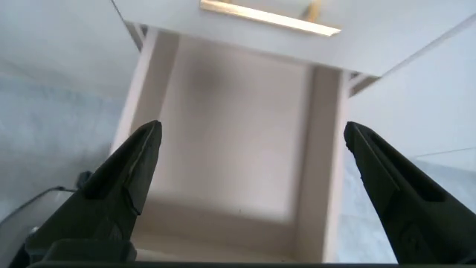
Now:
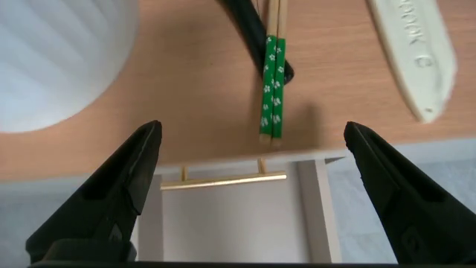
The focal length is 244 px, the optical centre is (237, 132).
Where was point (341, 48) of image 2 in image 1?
out of view
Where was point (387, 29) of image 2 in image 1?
out of view
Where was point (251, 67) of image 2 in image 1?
out of view
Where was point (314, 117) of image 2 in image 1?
out of view
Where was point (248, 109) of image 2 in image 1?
out of view
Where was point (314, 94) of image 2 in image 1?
out of view
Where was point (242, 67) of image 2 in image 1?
out of view
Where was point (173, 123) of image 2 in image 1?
out of view
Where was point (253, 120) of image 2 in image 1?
out of view
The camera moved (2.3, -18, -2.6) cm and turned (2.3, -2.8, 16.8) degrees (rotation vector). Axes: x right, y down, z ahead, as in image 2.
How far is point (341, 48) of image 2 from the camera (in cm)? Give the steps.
Same point in image 1: out of view, so can't triangulate
Depth by eye ≈ 21.7 cm
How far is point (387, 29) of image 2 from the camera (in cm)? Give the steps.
Same point in image 1: out of view, so can't triangulate
Depth by eye ≈ 21.4 cm
